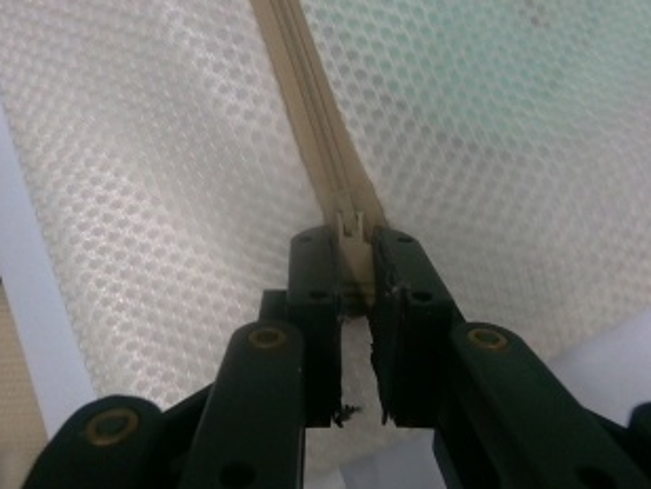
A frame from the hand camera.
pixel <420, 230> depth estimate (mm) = 133
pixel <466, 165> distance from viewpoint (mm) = 136
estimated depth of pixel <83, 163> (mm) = 129
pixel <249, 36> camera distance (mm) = 134
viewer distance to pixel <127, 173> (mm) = 129
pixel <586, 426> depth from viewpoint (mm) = 55
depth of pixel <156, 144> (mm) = 131
